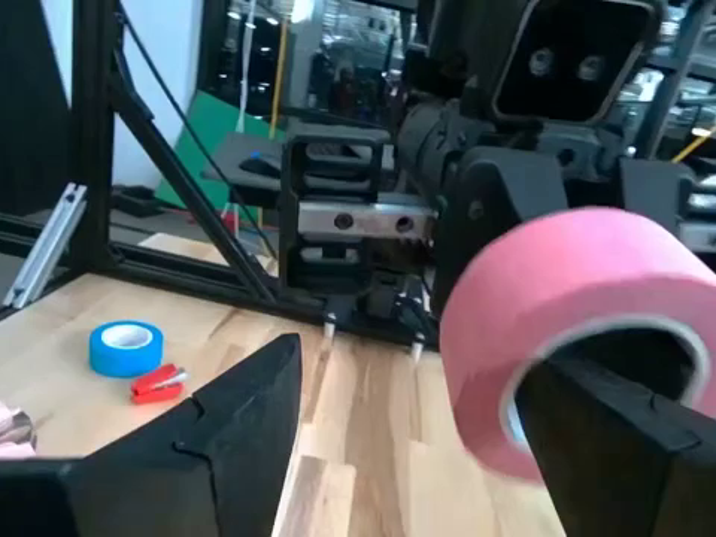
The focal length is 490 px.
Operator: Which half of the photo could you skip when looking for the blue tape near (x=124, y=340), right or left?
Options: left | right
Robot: right
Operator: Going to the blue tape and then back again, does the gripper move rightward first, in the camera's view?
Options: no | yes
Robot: no
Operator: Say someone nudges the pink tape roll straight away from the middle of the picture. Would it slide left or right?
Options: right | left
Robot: right
